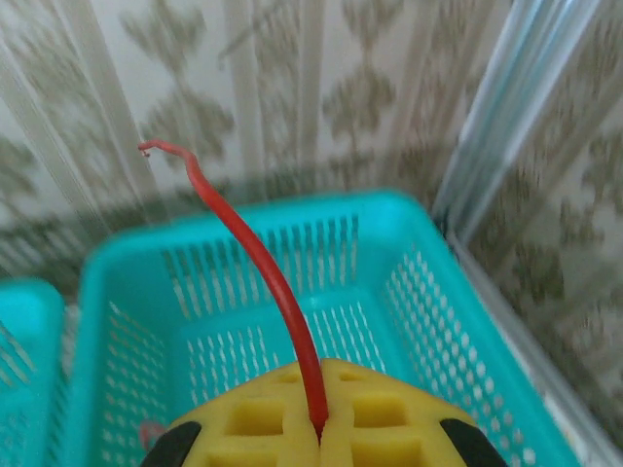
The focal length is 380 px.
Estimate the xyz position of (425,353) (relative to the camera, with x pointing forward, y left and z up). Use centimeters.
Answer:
(30.6, -9.0, -9.7)

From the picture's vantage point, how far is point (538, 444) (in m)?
0.211

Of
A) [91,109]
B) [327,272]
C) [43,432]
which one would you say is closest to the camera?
[43,432]

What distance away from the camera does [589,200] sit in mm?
318

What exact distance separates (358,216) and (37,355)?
246 mm

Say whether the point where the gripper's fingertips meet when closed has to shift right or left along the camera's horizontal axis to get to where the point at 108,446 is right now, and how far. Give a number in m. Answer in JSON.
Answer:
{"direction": "left", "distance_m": 0.118}

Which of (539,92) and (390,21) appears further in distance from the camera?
(539,92)

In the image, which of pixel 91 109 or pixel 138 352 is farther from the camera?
pixel 138 352

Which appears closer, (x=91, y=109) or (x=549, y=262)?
(x=91, y=109)

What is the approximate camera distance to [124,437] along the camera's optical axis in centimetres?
23.0

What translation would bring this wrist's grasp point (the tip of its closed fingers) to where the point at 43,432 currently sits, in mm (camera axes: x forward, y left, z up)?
(106, 145, -70)

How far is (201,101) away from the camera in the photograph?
0.904ft

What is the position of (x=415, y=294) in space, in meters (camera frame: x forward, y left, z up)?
(0.318, -0.084, -0.051)

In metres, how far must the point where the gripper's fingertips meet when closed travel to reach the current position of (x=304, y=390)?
0.022

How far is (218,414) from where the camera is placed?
6.6 centimetres

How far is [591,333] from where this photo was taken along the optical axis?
0.345 metres

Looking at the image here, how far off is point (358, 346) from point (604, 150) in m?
0.258

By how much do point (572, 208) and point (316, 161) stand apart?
0.764 ft

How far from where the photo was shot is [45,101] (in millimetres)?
240

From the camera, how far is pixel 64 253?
333 millimetres

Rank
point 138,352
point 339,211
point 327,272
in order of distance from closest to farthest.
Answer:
point 138,352, point 339,211, point 327,272

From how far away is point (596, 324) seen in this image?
33.8 cm

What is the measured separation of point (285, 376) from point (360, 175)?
327mm

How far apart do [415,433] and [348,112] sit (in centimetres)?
30.0

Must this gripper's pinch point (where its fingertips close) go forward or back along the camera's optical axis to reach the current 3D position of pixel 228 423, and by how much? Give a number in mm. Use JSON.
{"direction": "back", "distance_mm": 29}

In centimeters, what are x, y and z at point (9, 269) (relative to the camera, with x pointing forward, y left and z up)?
(32.6, 26.5, -3.2)

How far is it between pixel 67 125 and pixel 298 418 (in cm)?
27.3
